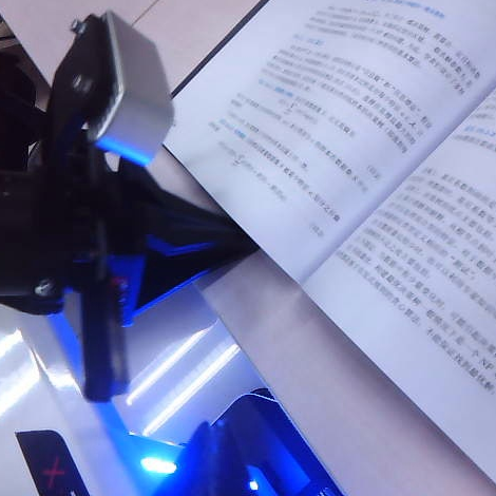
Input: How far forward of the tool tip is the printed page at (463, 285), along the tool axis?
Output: 10.6 centimetres.
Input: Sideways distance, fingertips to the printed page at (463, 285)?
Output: 9.2 centimetres to the right.
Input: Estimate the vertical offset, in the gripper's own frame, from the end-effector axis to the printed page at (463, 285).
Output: 4.3 centimetres down.
